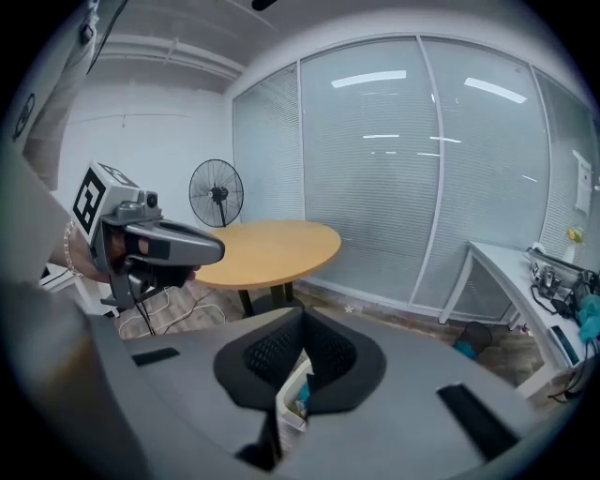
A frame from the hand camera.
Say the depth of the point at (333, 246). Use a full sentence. The estimated depth of the point at (333, 246) from the camera is 71.3 cm.
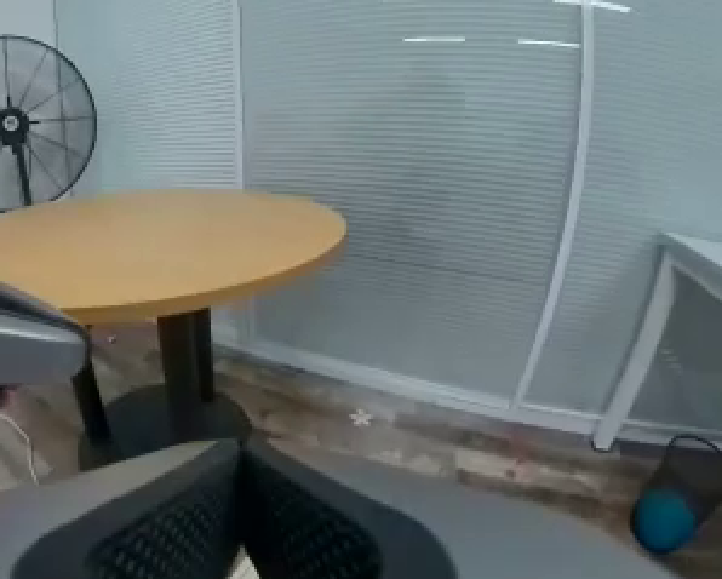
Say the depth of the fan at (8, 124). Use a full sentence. The estimated depth of the fan at (8, 124) from the camera is 94.6 cm.
